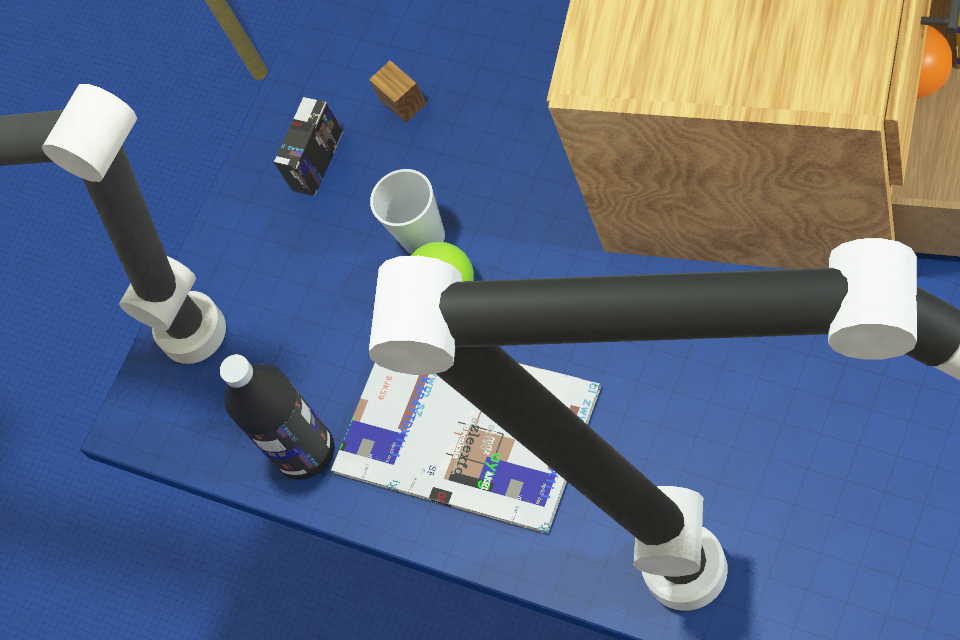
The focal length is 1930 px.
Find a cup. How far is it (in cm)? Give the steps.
Location: (408, 209)
Edge pixels: (391, 172), (421, 245)
Apparent size = sqrt((421 - 391)^2 + (245 - 172)^2) = 79 px
Physical size: about 8.6 cm
Depth = focal length * physical size / apparent size = 1930 * 8.6 / 79 = 210.1 cm
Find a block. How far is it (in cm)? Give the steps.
Location: (397, 91)
Edge pixels: (378, 71), (417, 110)
Apparent size = sqrt((417 - 378)^2 + (110 - 71)^2) = 55 px
Physical size: about 6.3 cm
Depth = focal length * physical size / apparent size = 1930 * 6.3 / 55 = 221.1 cm
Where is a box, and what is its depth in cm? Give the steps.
Location: (308, 146)
Edge pixels: (290, 187), (327, 104)
Apparent size = sqrt((327 - 290)^2 + (187 - 104)^2) = 91 px
Physical size: about 10.4 cm
Depth = focal length * physical size / apparent size = 1930 * 10.4 / 91 = 220.6 cm
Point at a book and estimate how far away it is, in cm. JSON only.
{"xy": [454, 447], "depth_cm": 204.7}
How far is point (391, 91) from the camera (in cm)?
221.9
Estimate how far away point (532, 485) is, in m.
2.007
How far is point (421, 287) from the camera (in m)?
1.412
